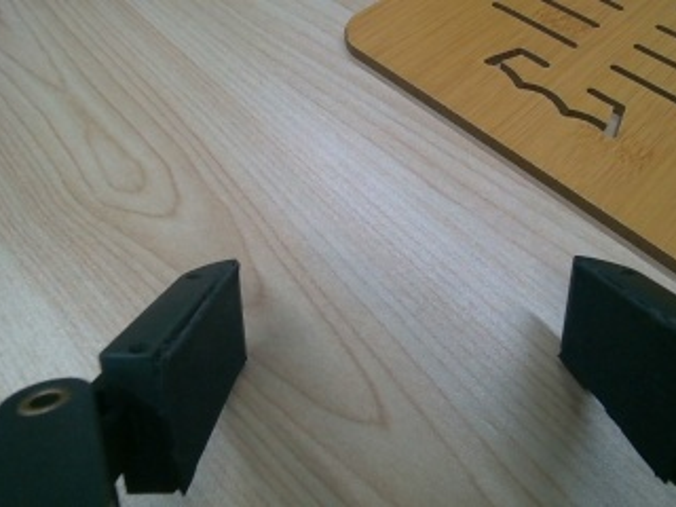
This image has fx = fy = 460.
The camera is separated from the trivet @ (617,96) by 0.135 m.
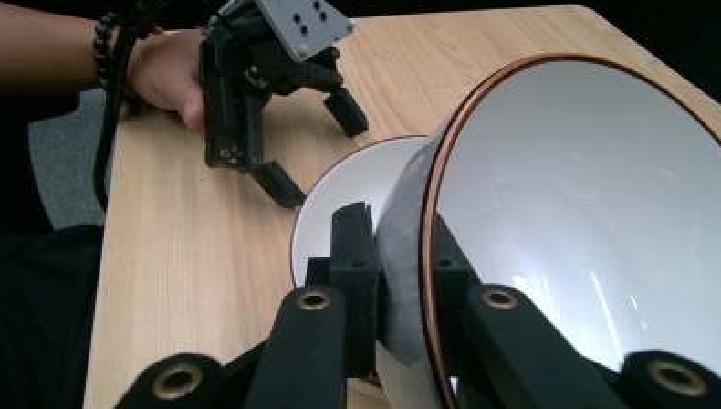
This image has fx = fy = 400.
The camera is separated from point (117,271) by 0.250 m.
